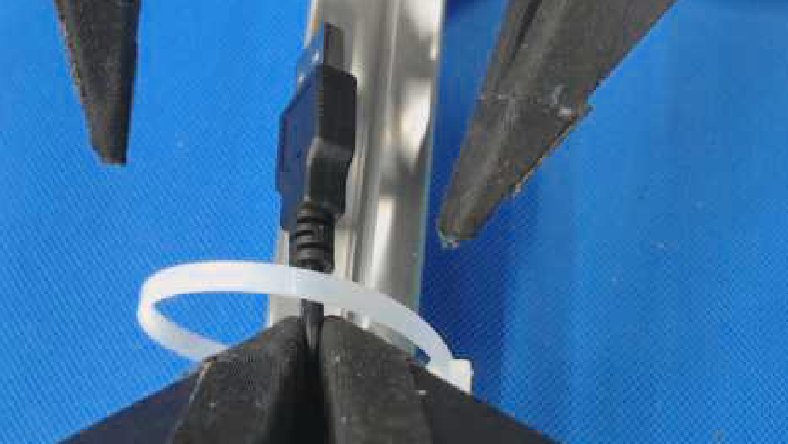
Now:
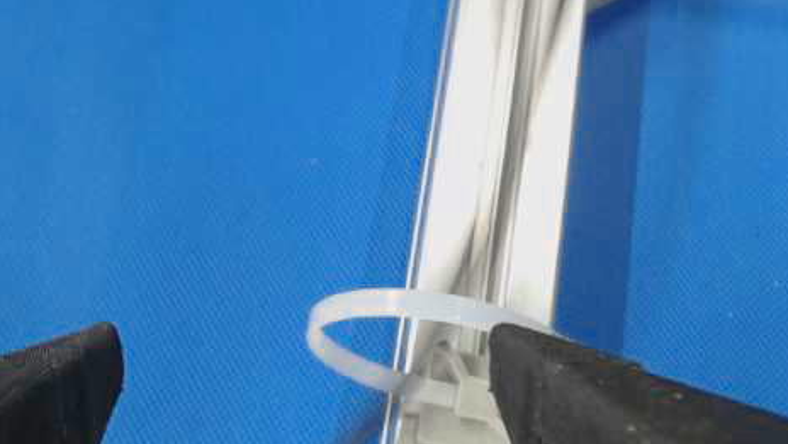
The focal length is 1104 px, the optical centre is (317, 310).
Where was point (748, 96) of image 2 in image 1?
[628, 56]
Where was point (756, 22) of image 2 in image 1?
out of view
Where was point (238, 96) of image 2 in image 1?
hidden
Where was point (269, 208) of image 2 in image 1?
[134, 196]
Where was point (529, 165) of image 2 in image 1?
[393, 135]
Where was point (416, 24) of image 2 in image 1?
[285, 0]
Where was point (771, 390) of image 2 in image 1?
[660, 354]
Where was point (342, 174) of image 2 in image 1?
[210, 157]
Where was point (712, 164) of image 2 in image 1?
[593, 127]
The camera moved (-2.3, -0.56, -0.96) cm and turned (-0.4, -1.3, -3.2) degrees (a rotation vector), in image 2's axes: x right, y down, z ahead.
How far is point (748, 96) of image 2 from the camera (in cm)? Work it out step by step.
Match in image 1: (628, 56)
Lens distortion: small
With the camera's turn undone = (628, 56) rotated by (0.4, 1.3, 3.2) degrees = (670, 65)
Shift in x = 670 - 748 = -78 px
Pixels from centre = 670 - 317 = 353 px
Depth = (focal length * move right - pixels from centre * move ahead) / shift = (1104 * (-2.3) - 353 * (-0.96)) / (-78) = (-2539.2 - (-338.88)) / (-78) = -2200.32 / (-78) = 28.2 cm
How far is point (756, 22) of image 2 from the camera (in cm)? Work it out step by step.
Match in image 1: out of view, so can't triangulate
Estimated depth: about 29.2 cm
